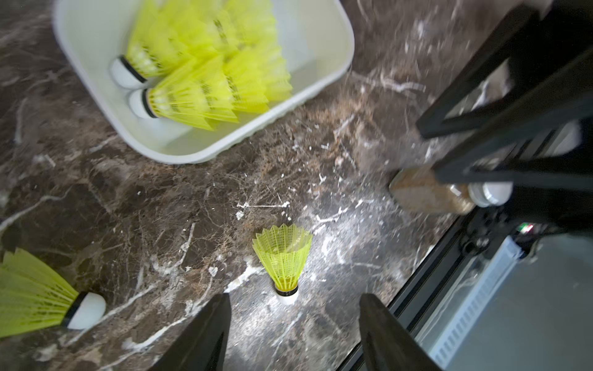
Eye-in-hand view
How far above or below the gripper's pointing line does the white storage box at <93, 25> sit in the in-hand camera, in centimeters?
12.3 cm up
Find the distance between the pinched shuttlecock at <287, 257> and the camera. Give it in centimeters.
Around 21.4 cm
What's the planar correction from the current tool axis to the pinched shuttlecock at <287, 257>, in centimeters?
0.6 cm left and 7.0 cm down
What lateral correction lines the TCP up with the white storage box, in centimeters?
17.4 cm left
